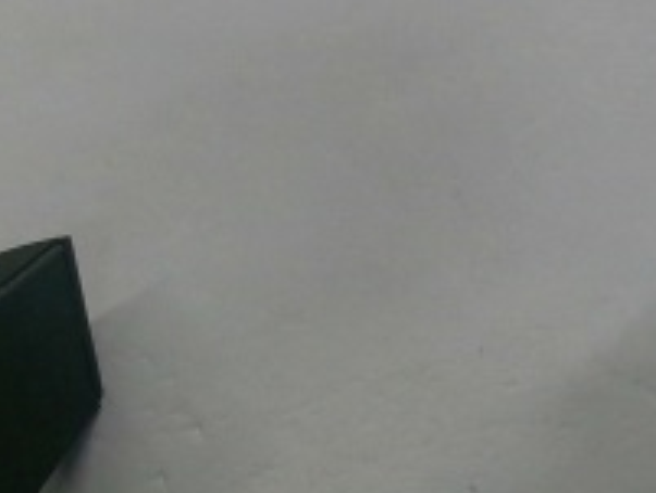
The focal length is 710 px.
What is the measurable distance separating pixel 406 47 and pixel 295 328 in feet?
0.210

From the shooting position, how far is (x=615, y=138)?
141 millimetres

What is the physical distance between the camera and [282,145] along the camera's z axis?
145 millimetres

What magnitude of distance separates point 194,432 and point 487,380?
0.177ft

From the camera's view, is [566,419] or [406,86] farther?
[406,86]

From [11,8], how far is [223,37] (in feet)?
0.150

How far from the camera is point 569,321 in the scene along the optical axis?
130 mm

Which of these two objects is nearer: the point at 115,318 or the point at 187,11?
the point at 115,318

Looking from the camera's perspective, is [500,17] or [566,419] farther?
[500,17]

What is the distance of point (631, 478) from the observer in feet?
0.394

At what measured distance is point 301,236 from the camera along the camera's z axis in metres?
0.139

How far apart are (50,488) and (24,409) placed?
0.047 m

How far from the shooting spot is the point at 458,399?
0.416 ft

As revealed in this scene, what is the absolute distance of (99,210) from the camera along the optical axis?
0.143 meters

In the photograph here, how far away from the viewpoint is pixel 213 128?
147 mm

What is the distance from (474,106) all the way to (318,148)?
0.033 metres

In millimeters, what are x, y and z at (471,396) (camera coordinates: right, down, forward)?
(26, 28, 127)

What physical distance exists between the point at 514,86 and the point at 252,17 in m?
0.057

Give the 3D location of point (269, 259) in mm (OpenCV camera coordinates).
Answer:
(-11, 3, 138)

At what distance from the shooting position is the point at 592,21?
0.151 meters

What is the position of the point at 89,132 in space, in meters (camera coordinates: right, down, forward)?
(-0.047, -0.023, 0.148)
